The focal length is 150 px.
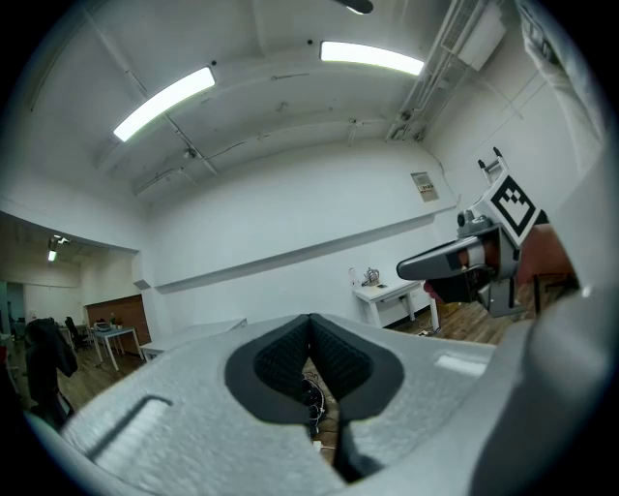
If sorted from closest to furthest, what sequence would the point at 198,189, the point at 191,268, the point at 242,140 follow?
the point at 242,140 → the point at 191,268 → the point at 198,189

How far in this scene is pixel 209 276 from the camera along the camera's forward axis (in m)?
1.94

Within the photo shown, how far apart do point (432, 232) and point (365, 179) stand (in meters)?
1.50

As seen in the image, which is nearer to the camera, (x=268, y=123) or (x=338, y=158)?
(x=268, y=123)

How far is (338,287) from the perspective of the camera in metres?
1.92

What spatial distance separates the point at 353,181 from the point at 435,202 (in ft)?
5.11

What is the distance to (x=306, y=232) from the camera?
1.90 m

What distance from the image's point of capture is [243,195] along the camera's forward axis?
199.8 centimetres

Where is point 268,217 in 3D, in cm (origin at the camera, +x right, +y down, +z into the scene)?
(-55.3, -37.2, 193.7)

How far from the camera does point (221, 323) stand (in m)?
1.74

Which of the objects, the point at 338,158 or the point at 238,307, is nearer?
the point at 238,307

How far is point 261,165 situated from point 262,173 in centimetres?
17.9

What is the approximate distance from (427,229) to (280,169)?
2.60m

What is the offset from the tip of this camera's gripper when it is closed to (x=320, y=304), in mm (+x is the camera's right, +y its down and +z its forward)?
(149, 755, 1775)

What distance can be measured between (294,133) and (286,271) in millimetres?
2020

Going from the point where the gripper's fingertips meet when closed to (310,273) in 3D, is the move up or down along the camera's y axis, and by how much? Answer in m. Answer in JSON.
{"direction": "down", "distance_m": 0.339}

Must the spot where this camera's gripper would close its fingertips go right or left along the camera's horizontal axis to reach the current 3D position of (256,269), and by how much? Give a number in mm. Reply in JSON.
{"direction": "left", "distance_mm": 738}

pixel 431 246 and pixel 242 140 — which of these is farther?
pixel 431 246

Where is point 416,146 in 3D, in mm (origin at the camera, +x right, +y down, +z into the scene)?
(2171, -1983, 2233)

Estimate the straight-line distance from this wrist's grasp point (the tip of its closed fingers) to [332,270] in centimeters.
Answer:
190.4

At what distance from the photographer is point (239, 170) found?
2074mm

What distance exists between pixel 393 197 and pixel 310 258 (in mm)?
1565

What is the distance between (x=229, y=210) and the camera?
1957 mm

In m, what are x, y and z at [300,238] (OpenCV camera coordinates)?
(-0.113, -0.078, 1.887)

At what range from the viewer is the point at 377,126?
1.96 meters

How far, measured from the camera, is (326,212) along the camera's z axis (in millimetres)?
1953

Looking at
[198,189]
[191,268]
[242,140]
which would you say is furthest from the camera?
[198,189]
